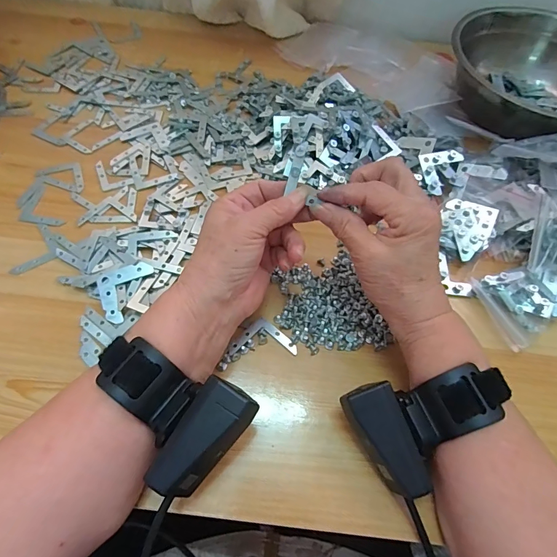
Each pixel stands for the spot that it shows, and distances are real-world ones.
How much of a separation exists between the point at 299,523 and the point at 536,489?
14.0 centimetres

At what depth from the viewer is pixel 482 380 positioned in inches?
9.18

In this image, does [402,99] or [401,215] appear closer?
[401,215]

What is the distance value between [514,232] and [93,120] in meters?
0.462

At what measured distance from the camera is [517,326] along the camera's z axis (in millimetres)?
314

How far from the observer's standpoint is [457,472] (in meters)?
0.224

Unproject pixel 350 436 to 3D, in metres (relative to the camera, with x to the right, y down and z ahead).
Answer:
(0.052, 0.114, 0.273)

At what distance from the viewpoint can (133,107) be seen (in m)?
0.446

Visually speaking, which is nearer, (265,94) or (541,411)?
(541,411)

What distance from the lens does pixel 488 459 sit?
0.708ft

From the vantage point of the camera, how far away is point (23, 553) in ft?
0.628

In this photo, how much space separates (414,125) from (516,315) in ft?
0.818

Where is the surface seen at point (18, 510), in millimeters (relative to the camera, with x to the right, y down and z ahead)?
(-132, 117, 191)

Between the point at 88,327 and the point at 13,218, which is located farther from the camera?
the point at 13,218

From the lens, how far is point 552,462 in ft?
0.722

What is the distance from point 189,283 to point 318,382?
0.416 ft

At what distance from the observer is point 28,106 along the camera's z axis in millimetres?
447

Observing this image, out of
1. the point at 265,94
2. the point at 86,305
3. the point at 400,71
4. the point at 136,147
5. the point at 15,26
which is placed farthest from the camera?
the point at 15,26

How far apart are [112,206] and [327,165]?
215mm

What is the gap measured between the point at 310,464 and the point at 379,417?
62 mm

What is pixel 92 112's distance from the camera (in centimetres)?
43.9

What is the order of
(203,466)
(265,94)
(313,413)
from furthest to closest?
1. (265,94)
2. (313,413)
3. (203,466)

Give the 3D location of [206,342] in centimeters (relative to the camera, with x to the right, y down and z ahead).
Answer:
(-4.7, 4.2, 24.8)
